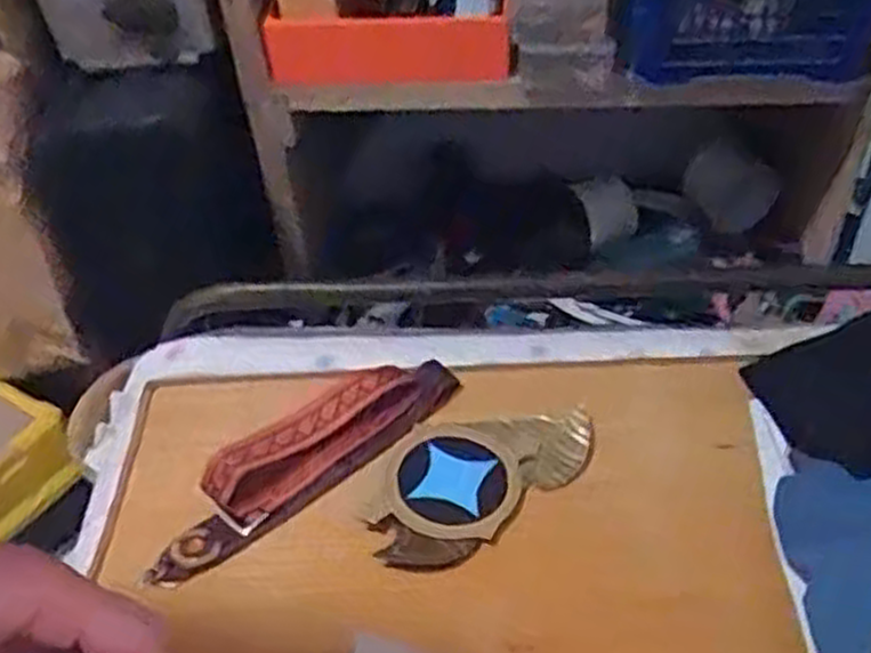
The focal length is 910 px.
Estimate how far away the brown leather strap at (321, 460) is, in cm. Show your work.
Endpoints: (145, 573), (448, 368)
Physical size ≈ 30.9 cm
Size in the image = √((448 − 145)² + (573 − 368)²) = 366 px
Distance from the camera = focal length × physical size / size in the image = 910 × 30.9 / 366 = 76.8 cm
